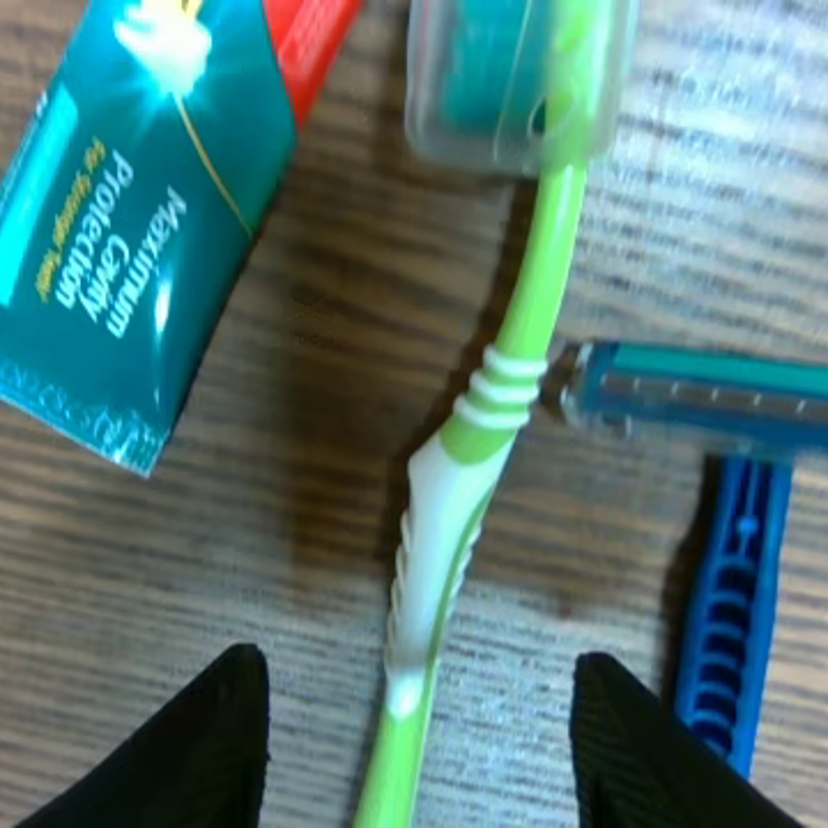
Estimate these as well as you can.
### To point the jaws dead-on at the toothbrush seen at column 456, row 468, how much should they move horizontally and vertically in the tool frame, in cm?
right: 0.5, up: 2.5

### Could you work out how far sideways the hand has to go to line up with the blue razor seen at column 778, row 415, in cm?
right: 4.0

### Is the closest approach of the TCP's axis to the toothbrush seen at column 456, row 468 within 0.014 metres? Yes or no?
no

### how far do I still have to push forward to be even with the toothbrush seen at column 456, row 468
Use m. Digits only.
0.010

